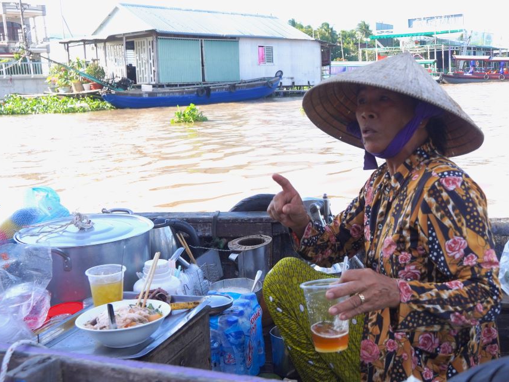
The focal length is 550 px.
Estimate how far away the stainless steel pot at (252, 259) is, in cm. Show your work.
Edge pixels: (228, 257), (270, 257)
Real size: about 22.6 cm
Apparent size = 270 - 228 = 42 px
Distance = focal length * real size / apparent size = 550 * 22.6 / 42 = 296.0 cm
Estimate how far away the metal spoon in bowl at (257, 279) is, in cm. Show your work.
Edge pixels: (261, 270), (252, 292)
Real size: about 11.9 cm
Apparent size = sqrt((261 - 252)^2 + (292 - 270)^2) = 24 px
Distance = focal length * real size / apparent size = 550 * 11.9 / 24 = 272.7 cm
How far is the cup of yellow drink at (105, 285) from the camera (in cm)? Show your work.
Edge pixels: (105, 264), (105, 304)
Real size: about 14.5 cm
Apparent size = 304 - 264 = 40 px
Distance = focal length * real size / apparent size = 550 * 14.5 / 40 = 199.4 cm
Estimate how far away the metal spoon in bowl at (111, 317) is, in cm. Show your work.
Edge pixels: (110, 303), (113, 329)
Real size: about 7.8 cm
Apparent size = sqrt((113 - 110)^2 + (329 - 303)^2) = 26 px
Distance = focal length * real size / apparent size = 550 * 7.8 / 26 = 165.0 cm
